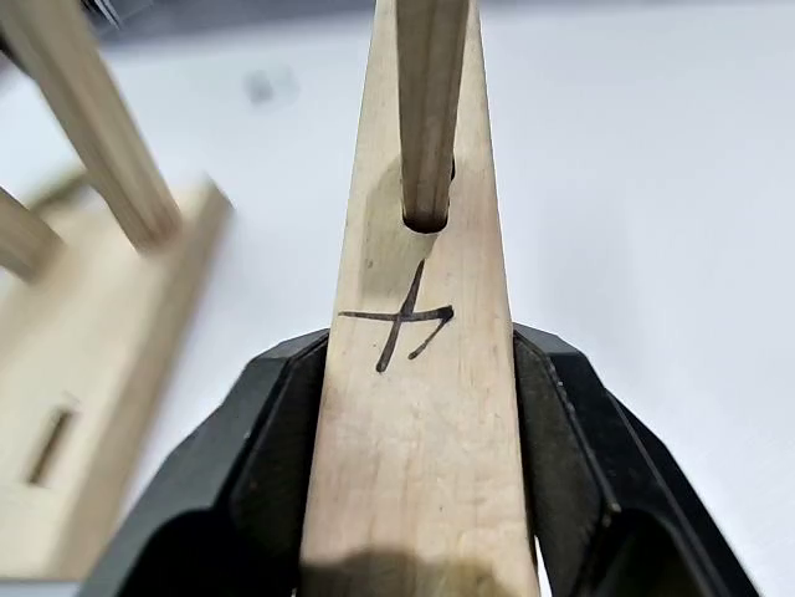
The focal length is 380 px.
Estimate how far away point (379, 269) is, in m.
0.094
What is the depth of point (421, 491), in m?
0.069
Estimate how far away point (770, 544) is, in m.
0.114
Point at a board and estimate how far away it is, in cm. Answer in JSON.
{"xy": [415, 506], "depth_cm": 6.8}
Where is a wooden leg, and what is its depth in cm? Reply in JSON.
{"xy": [108, 143], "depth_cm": 19.8}
